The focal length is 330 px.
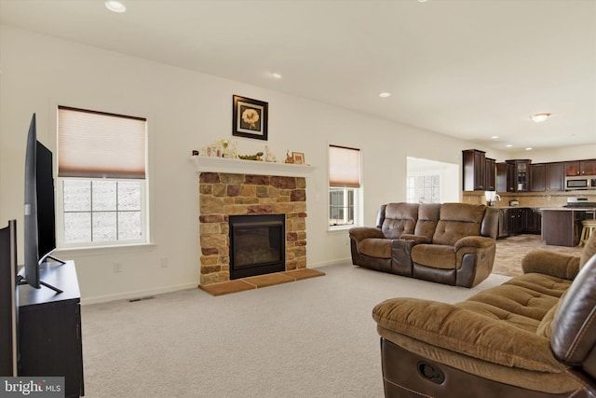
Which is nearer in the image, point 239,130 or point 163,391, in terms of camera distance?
point 163,391

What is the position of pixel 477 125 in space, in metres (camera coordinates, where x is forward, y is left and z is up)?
(7.21, -3.93, 1.61)

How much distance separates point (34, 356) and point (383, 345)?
1524 mm

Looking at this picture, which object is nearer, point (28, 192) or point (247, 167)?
point (28, 192)

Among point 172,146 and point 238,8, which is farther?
point 172,146

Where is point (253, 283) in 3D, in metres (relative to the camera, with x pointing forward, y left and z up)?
(4.20, 0.56, -1.08)

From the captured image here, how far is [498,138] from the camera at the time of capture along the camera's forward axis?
870 centimetres

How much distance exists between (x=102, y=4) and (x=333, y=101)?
11.6ft

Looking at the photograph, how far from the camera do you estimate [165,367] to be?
2.18m

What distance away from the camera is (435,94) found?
203 inches

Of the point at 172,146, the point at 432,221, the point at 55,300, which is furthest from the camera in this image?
the point at 432,221

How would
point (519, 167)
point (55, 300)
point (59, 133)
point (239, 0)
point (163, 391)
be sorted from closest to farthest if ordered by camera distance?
point (55, 300) → point (163, 391) → point (239, 0) → point (59, 133) → point (519, 167)

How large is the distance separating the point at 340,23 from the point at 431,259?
3.07 meters

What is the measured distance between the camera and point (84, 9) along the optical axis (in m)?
2.84

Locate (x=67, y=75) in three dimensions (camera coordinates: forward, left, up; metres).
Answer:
(3.39, 2.37, 1.27)

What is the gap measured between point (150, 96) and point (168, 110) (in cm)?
24

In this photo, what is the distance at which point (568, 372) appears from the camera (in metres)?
1.04

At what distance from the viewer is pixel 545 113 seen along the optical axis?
6195mm

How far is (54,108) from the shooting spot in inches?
130

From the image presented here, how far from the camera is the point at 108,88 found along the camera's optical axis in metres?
3.60

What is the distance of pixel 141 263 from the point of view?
3.77m

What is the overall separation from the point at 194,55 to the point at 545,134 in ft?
28.3

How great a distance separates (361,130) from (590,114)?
4.37 meters
